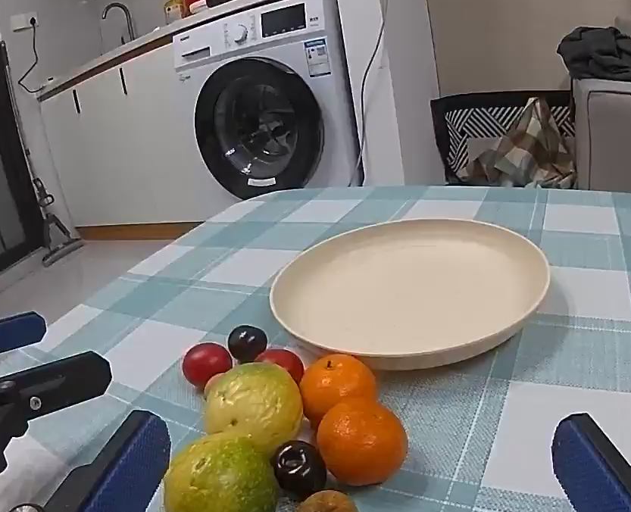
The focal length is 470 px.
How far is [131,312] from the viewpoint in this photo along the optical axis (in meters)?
0.41

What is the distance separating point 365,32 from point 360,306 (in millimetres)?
1084

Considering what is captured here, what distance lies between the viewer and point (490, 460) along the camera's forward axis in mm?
188

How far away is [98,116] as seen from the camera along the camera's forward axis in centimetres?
190.4

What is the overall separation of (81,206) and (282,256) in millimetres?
2209

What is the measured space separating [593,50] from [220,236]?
91.9cm

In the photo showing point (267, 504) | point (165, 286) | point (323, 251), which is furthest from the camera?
point (165, 286)

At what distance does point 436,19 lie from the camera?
153.8 centimetres

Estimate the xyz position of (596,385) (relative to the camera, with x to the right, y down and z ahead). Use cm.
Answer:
(15.1, 6.9, 21.2)

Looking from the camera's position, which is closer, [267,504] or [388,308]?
[267,504]

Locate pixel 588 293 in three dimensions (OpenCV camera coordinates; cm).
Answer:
(19.5, 2.4, 29.2)

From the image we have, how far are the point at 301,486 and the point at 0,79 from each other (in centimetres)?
259.2

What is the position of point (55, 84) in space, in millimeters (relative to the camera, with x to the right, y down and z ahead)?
(-1325, -880, 1980)

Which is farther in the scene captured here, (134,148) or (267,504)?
(134,148)

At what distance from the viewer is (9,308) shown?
5.899 ft

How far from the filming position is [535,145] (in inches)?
56.13

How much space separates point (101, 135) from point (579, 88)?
1.92m

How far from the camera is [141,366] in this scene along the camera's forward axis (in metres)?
0.32

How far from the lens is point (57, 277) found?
6.543ft

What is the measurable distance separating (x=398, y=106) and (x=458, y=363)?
1139mm

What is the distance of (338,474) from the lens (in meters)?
0.18

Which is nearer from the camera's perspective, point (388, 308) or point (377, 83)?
point (388, 308)

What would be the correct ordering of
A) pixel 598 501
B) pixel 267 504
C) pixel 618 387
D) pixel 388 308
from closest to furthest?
pixel 598 501 → pixel 267 504 → pixel 618 387 → pixel 388 308
